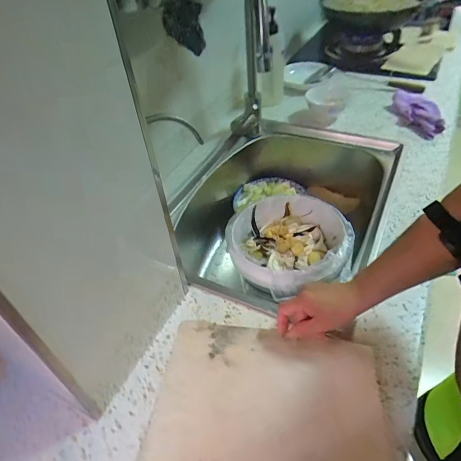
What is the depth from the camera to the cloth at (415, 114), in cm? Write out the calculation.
Edges: (392, 98), (445, 128)
Actual size parallel to the image plane ≈ 15.7 cm
Size in the image = √((445 − 392)² + (128 − 98)²) = 61 px
Focal length ≈ 360 px
Depth = focal length × actual size / size in the image = 360 × 15.7 / 61 = 92.7 cm
